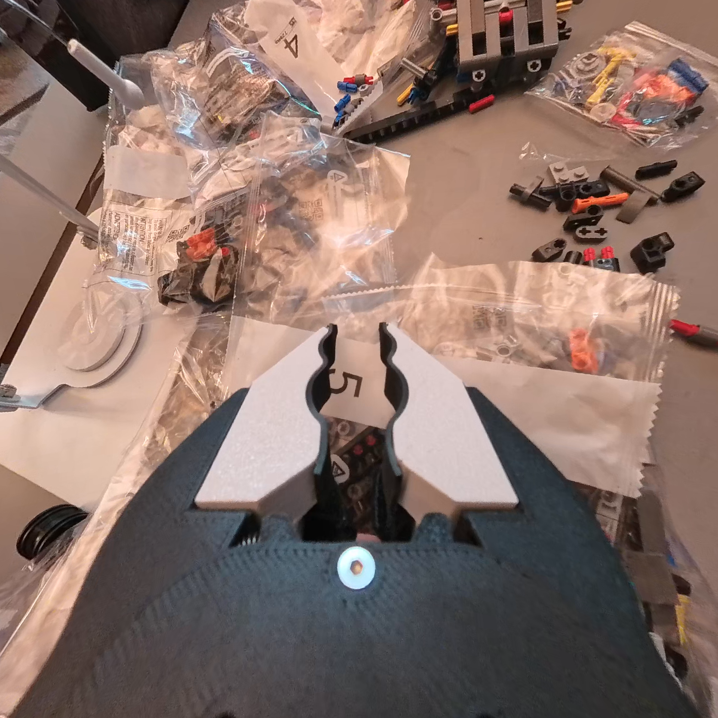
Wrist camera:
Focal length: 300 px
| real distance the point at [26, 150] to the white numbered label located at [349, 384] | 0.487 m |
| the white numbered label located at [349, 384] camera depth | 0.150 m |
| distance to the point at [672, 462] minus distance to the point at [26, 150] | -0.211 m |
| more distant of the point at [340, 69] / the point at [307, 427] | the point at [340, 69] |
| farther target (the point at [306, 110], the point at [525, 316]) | the point at [306, 110] |
